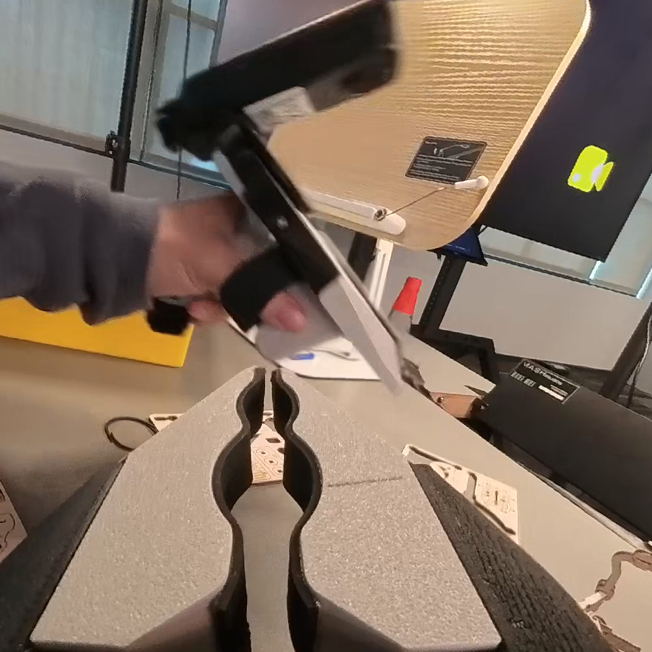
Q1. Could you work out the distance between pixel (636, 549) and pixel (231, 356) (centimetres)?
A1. Close to 37.5 centimetres.

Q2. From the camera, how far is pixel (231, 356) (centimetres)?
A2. Looks like 50.0 centimetres.

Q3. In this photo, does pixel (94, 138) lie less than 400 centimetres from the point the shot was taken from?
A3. Yes.

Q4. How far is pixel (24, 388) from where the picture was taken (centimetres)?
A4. 31.5 centimetres from the camera.

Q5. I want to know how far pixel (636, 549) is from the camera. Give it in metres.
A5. Depth: 0.355 metres.

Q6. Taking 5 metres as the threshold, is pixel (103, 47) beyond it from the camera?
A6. No.

